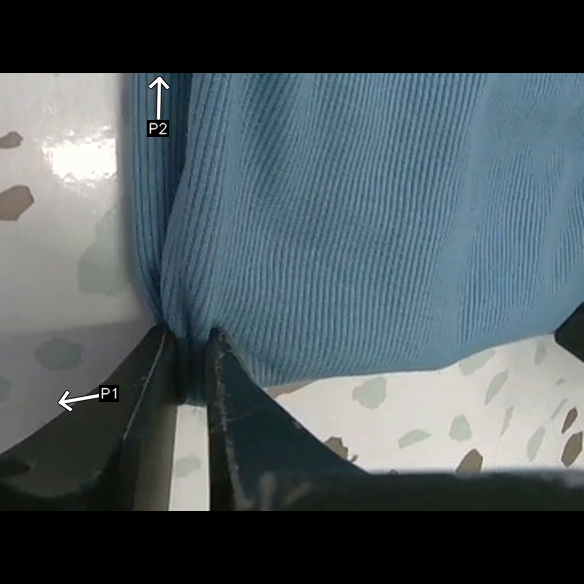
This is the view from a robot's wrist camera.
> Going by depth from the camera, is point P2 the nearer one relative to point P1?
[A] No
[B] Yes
B
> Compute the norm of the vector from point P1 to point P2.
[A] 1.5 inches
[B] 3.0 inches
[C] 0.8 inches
B
